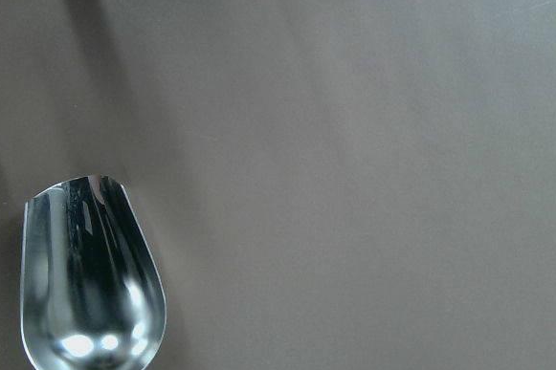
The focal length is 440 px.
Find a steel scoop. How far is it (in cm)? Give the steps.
Location: (91, 291)
Edge pixels: (20, 300), (165, 300)
Span in the image = 165 - 20 = 145 px
Actual span ~ 9.8 cm
Distance = focal length * actual span / span in the image = 440 * 9.8 / 145 = 29.7 cm
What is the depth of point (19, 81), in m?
0.328
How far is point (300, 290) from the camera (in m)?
0.346
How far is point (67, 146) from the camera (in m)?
0.331
